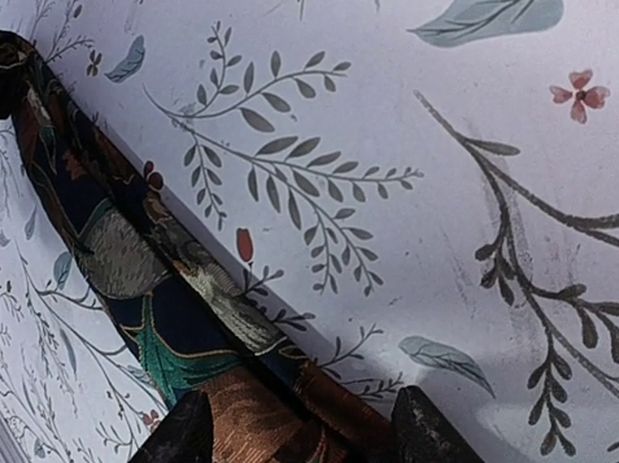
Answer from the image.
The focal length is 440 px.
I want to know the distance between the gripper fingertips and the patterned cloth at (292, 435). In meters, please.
roughly 0.016 meters
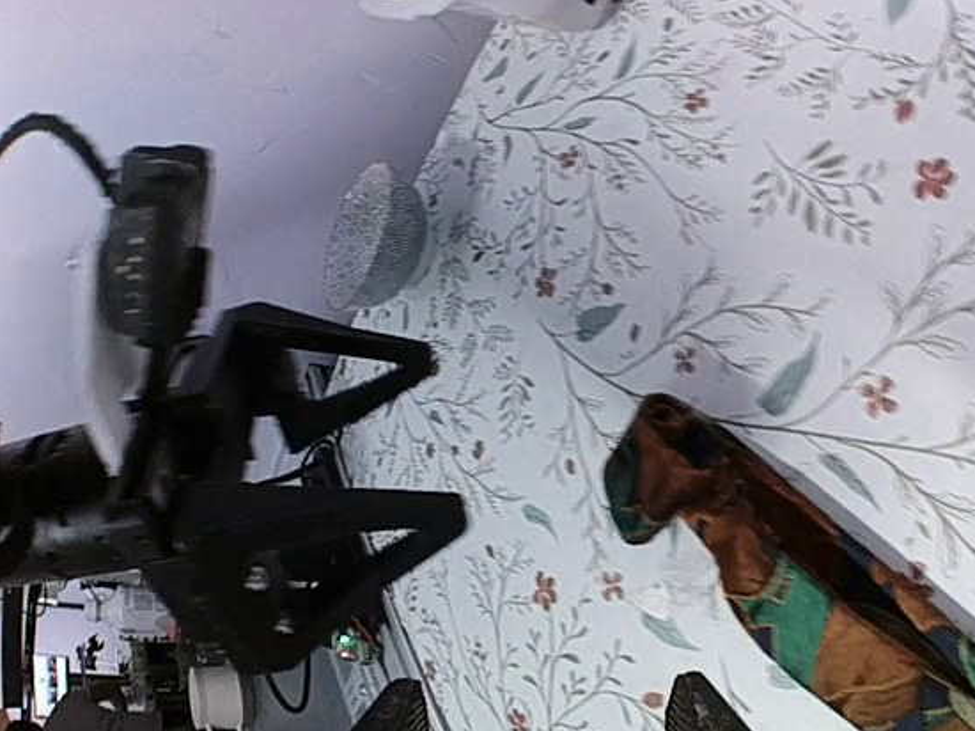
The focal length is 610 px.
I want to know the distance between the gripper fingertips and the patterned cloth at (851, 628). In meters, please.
roughly 0.112 meters
